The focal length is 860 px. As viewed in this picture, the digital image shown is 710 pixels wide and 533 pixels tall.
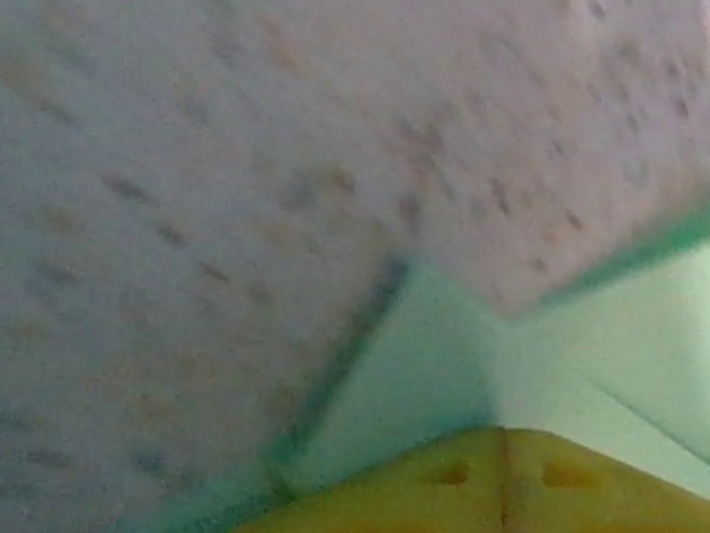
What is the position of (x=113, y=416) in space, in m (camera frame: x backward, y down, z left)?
(-0.069, 0.011, 0.017)

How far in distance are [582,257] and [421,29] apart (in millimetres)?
36

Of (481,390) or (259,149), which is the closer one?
(259,149)

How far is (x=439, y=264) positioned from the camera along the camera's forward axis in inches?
3.25

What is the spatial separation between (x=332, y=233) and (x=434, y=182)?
11 mm

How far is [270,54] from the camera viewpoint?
65 millimetres

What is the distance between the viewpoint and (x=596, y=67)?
8.6 cm

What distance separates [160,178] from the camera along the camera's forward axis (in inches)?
2.52

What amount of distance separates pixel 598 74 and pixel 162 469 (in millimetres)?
55

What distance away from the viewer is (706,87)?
0.324ft

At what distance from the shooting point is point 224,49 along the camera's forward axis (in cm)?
6.3

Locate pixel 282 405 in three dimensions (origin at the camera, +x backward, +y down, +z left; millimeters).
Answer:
(-77, 12, 6)

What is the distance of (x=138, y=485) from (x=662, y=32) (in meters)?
0.07

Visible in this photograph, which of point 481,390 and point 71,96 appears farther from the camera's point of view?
point 481,390

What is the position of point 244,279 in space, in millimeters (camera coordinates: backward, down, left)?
(-71, 1, 9)

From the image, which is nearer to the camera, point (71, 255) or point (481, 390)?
point (71, 255)

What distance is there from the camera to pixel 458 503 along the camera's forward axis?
76mm

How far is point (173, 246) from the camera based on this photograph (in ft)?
0.22

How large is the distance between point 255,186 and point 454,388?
33mm

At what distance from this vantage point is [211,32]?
0.06 metres
